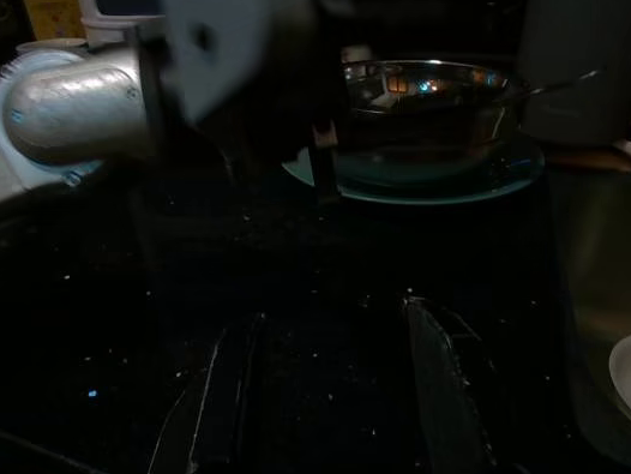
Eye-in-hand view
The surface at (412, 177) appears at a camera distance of 34 cm.
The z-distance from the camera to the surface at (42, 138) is 18 cm.
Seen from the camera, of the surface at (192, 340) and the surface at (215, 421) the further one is the surface at (192, 340).
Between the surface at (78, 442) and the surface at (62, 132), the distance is 12 cm.
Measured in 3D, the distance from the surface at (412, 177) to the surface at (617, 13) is 22 cm.
